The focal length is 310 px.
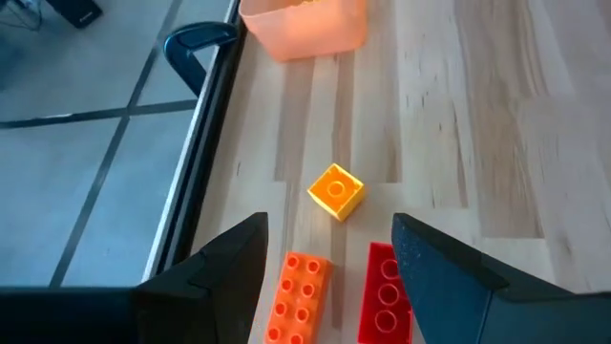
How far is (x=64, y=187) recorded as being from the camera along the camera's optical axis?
1.74 m

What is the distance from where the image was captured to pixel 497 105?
0.839ft

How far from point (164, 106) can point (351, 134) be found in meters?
1.79

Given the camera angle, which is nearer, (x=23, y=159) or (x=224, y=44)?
(x=224, y=44)

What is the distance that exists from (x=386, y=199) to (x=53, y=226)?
1.98m

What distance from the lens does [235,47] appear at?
37.6 centimetres

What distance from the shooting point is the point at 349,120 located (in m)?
0.29

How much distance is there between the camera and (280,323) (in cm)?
20.8

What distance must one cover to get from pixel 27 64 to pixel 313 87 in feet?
10.93

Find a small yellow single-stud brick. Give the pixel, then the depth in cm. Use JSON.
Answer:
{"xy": [335, 189], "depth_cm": 24.2}

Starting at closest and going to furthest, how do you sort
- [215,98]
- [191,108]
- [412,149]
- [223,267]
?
[223,267], [412,149], [215,98], [191,108]

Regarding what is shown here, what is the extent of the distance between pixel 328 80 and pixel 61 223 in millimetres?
1886

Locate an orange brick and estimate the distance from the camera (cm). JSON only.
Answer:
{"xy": [298, 298], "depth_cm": 21.3}

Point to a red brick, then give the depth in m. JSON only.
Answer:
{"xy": [385, 298], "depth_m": 0.199}

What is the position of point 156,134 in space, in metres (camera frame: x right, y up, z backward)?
(-0.843, 0.226, -1.715)

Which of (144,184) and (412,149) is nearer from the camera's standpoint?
(412,149)

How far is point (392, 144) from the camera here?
10.55 inches

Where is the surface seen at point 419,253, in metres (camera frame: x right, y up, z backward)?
(0.031, -0.022, -0.086)

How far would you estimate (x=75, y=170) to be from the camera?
177.8cm

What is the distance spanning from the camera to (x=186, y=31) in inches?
14.22
